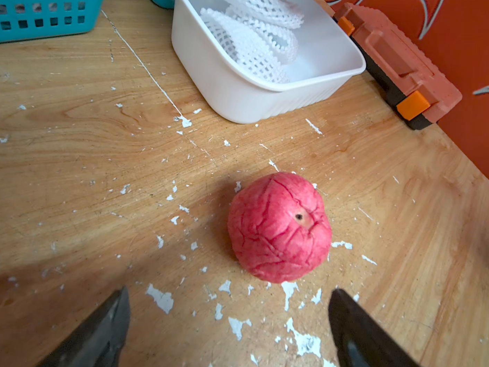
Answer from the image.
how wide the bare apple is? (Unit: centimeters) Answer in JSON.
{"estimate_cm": 6.5}

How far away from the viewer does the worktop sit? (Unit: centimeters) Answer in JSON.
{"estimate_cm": 16.0}

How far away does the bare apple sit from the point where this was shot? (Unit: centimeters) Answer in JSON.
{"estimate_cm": 13.8}

